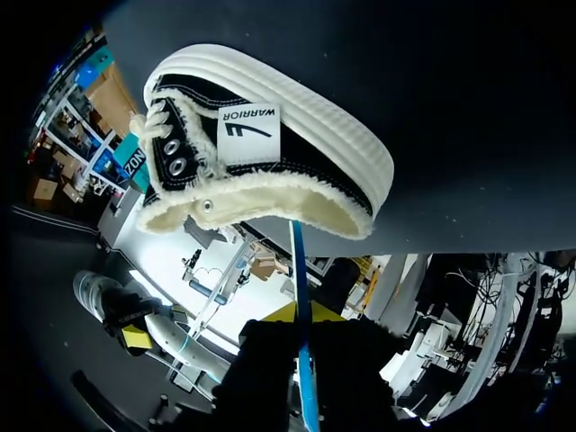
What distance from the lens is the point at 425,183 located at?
4.14 inches

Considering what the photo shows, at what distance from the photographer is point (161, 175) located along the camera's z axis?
8.3 cm

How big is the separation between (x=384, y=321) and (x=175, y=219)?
4.808 ft

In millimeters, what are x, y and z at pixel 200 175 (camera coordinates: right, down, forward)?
(-50, -27, 83)

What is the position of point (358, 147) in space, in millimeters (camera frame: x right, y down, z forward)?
(33, -47, 97)

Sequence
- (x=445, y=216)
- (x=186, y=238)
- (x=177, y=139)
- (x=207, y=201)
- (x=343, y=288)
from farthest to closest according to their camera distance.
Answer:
(x=186, y=238), (x=343, y=288), (x=207, y=201), (x=445, y=216), (x=177, y=139)

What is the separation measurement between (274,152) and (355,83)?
60mm

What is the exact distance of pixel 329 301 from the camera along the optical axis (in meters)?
1.97

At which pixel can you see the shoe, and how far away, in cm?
(271, 153), 9.2 cm

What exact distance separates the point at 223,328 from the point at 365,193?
3.67 metres

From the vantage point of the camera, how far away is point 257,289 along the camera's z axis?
314.6 cm

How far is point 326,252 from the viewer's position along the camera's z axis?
420mm

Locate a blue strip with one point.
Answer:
(297, 271)

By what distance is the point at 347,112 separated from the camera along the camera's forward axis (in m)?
0.10

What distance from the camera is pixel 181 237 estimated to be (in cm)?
290.8

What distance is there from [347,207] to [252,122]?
0.230ft

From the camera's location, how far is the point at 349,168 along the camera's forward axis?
0.10 metres

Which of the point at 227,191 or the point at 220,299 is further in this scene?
the point at 220,299

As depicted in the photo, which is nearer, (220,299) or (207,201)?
(207,201)
